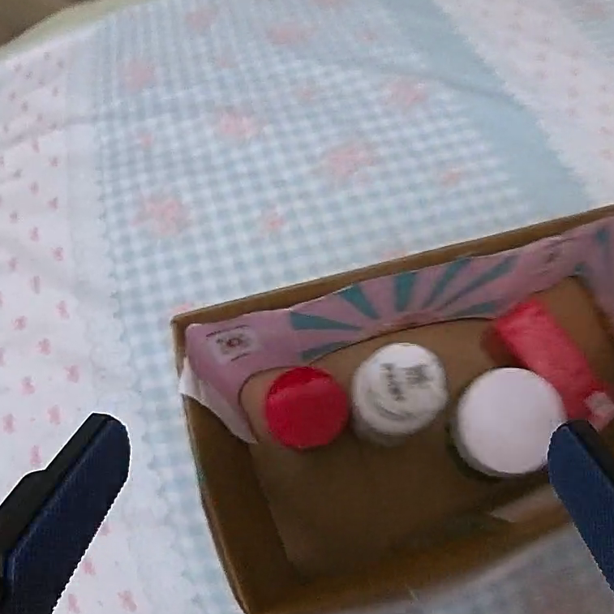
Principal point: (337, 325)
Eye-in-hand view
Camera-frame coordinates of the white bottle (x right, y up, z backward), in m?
0.029, -0.049, -0.247
